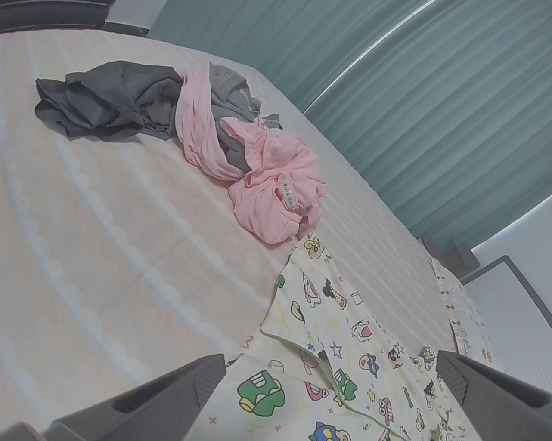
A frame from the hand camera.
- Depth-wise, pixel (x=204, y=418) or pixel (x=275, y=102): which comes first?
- Pixel (x=204, y=418)
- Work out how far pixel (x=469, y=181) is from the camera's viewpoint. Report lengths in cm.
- 118.1 cm
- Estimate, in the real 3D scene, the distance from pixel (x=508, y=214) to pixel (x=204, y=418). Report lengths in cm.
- 205.6 cm
